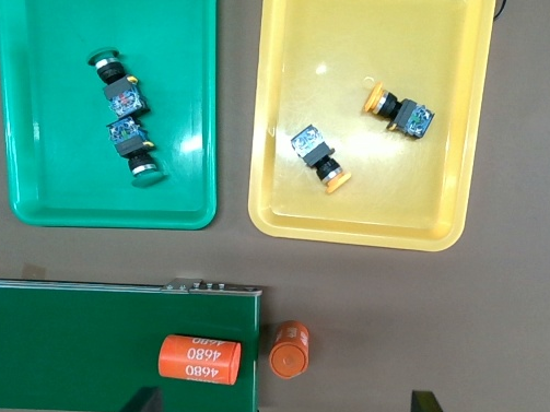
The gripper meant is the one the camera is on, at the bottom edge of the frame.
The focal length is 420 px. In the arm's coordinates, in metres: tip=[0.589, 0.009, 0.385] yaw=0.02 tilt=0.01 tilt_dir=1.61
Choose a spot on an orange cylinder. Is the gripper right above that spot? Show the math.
Orange cylinder: at (188, 358)
Going straight down, the gripper lands at: (307, 262)
Gap right in the picture ≈ -0.133 m
Gap up in the picture ≈ -0.092 m
Picture right, in the arm's axes = (cos(yaw), sin(yaw)) = (cos(0.02), sin(0.02)) = (1.000, 0.020)
Picture up, in the arm's axes = (-sin(yaw), cos(yaw)) = (-0.020, 1.000)
Move = gap right × picture right + gap up × picture up = -0.133 × (1.000, 0.020) + (-0.092) × (-0.020, 1.000) = (-0.131, -0.095) m
Goal = tip + move = (0.589, 0.009) + (-0.131, -0.095) = (0.458, -0.086) m
Length of the move = √((-0.131)² + (-0.095)²) = 0.162 m
Lined up (within 0.02 m)? 0.162 ≥ 0.02, so no
